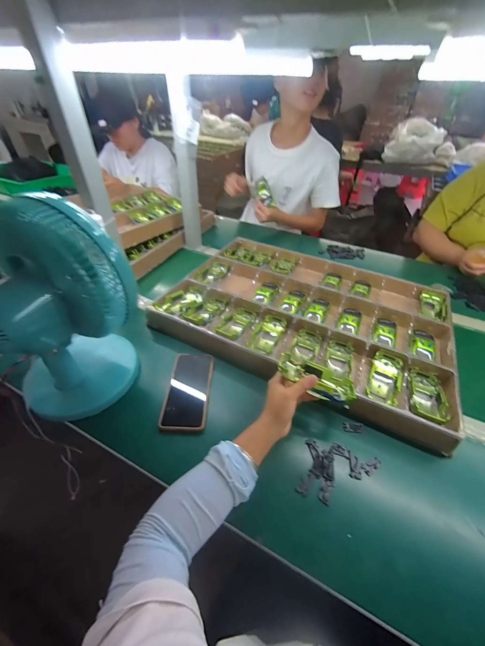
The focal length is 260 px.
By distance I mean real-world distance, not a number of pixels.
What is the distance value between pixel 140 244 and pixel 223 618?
3.003ft

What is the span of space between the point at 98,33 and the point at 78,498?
4.099 ft

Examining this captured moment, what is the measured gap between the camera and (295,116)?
89.6cm

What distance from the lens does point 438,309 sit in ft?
2.233

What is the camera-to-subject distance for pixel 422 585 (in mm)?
498

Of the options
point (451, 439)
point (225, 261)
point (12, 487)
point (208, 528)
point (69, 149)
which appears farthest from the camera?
point (12, 487)

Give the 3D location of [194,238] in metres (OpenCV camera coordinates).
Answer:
(-0.169, -0.297, 0.922)

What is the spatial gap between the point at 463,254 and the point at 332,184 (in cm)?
50.8

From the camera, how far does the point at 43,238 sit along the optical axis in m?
0.344

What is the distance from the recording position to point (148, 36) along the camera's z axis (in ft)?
1.388

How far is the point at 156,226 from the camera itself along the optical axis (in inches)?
35.10

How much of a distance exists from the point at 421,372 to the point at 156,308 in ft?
1.954

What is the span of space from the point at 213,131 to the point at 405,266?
222.6cm

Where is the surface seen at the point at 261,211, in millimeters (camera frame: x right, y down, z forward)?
(74, -426, 1004)

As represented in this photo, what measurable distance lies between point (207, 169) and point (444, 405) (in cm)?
210.5

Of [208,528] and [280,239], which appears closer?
[208,528]

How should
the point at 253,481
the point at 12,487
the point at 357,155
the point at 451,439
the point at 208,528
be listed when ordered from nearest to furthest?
the point at 208,528 → the point at 253,481 → the point at 451,439 → the point at 12,487 → the point at 357,155

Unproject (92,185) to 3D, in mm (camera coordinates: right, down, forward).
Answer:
(-298, -273, 522)

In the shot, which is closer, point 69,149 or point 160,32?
point 160,32

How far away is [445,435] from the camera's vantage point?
0.414 metres

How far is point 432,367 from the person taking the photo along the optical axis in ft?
1.742

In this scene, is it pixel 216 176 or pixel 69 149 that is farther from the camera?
pixel 216 176

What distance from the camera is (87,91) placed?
1.030 m
